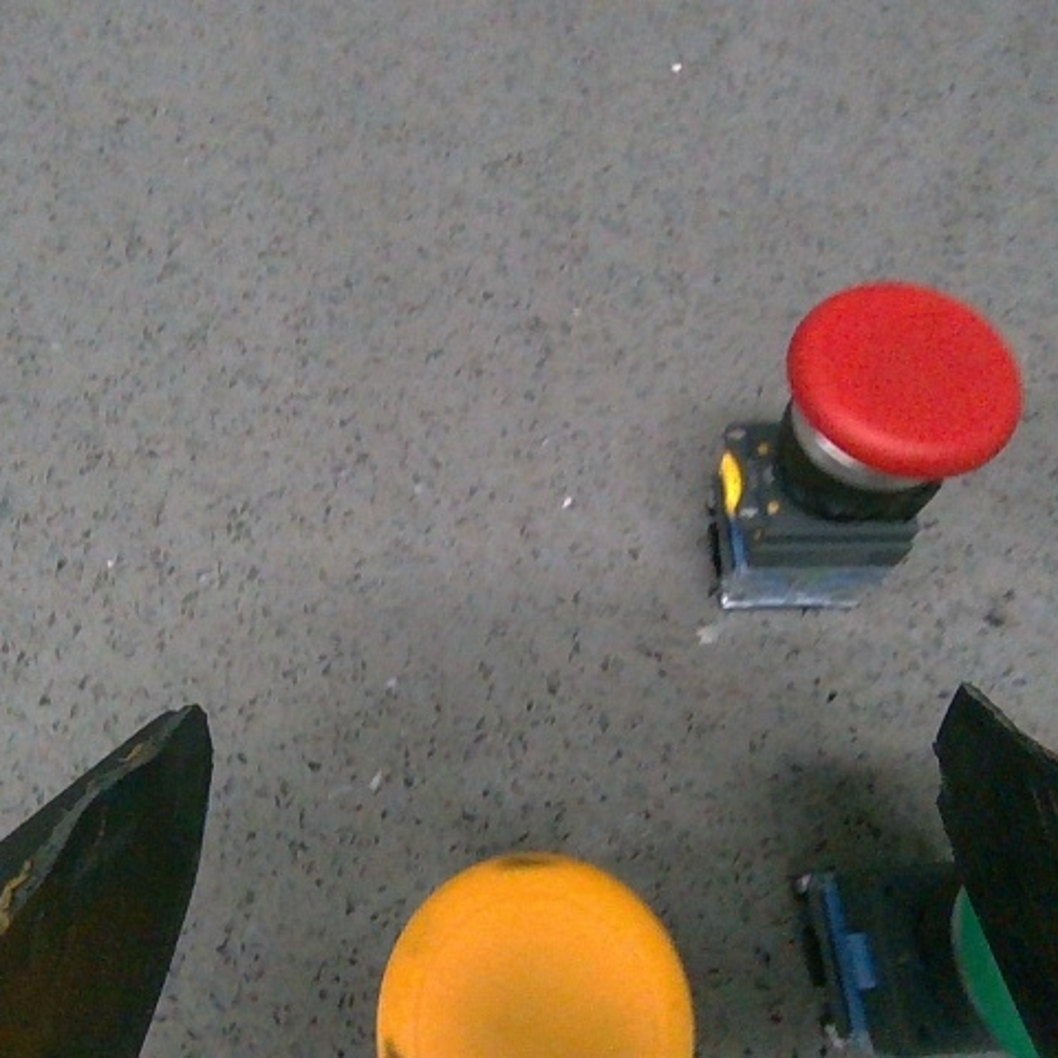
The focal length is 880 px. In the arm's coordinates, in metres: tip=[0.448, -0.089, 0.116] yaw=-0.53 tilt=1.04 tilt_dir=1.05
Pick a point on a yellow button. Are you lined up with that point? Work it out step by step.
Yellow button: at (534, 959)
Where the gripper would land if it went straight down: (518, 862)
Gap right in the picture ≈ -0.002 m
Gap up in the picture ≈ -0.023 m
Picture right, in the arm's axes = (cos(yaw), sin(yaw)) = (cos(-0.53), sin(-0.53)) = (0.863, -0.506)
Picture up, in the arm's axes = (-sin(yaw), cos(yaw)) = (0.506, 0.863)
Move = gap right · picture right + gap up · picture up = -0.002 · (0.863, -0.506) + (-0.023) · (0.506, 0.863) = (-0.013, -0.019) m
New position = tip + move = (0.448, -0.089) + (-0.013, -0.019) = (0.435, -0.108) m
Distance to move = √((-0.013)² + (-0.019)²) = 0.023 m
Lined up (within 0.02 m)? 0.023 ≥ 0.02, so no
